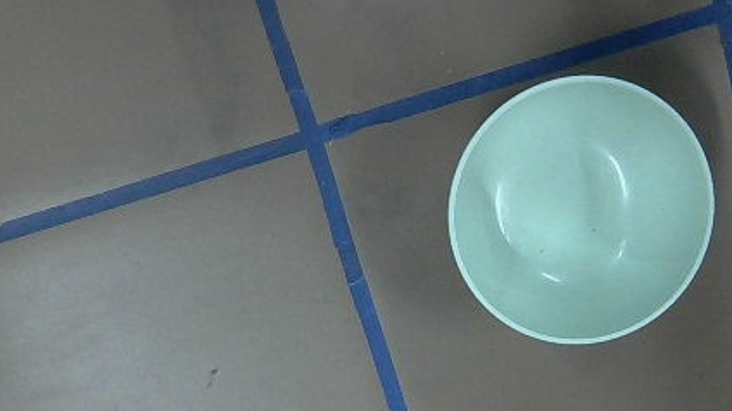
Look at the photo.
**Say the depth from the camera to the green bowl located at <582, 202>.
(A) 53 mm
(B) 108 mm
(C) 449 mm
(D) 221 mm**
(C)

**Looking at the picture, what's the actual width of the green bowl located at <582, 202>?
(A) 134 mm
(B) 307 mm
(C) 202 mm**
(A)

